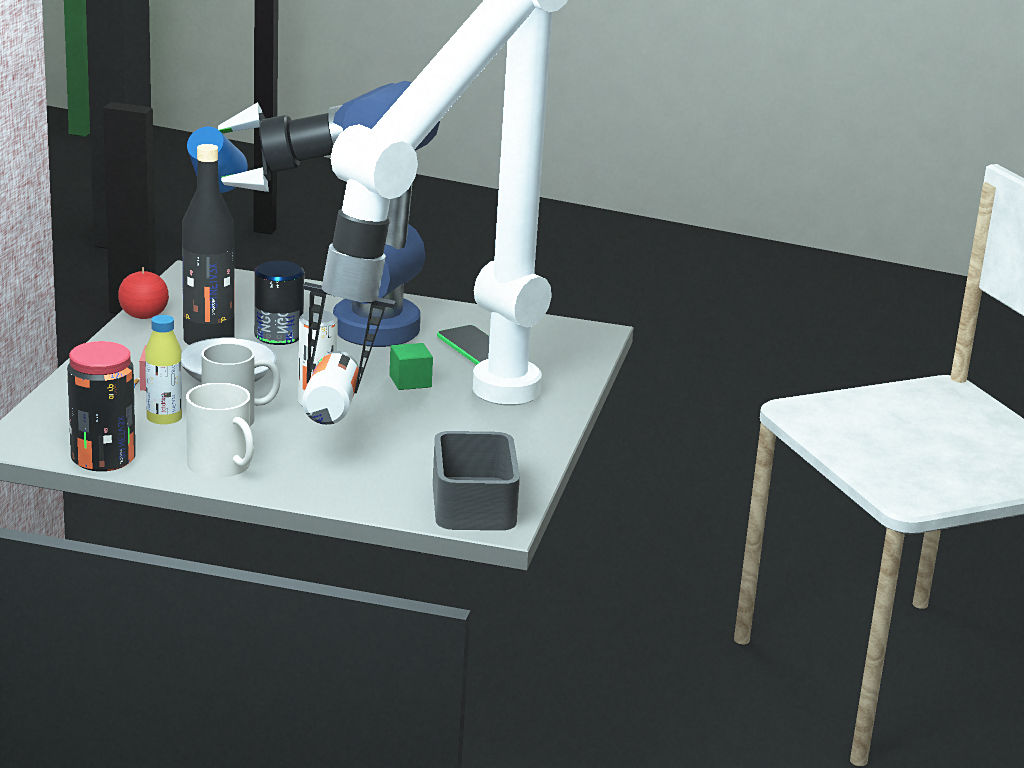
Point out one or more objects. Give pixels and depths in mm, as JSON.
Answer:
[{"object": "jar", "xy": [101, 406], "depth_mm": 2530}, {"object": "can", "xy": [278, 302], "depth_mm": 2937}]

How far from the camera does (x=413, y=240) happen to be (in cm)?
299.4

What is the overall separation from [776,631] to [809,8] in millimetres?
2106

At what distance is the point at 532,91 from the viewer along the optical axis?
2650 mm

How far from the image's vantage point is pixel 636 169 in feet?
17.801

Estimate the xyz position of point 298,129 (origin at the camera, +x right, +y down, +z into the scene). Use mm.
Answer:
(-325, -387, 3010)

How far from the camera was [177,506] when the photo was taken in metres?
2.549

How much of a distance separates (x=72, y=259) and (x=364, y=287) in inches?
101.68

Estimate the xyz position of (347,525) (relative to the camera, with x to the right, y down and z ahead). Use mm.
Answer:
(-208, 179, 2500)

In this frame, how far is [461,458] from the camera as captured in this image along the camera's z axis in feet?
8.537

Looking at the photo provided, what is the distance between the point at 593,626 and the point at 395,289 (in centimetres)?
84.9

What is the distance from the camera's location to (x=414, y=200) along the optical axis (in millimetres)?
5477

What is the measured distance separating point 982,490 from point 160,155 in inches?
127.87

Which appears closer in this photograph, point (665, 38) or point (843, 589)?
point (843, 589)

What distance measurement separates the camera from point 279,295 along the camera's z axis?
2.932 m

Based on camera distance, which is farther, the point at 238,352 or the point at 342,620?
the point at 238,352

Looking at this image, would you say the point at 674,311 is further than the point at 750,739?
Yes

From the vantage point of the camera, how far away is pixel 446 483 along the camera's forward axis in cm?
246.5
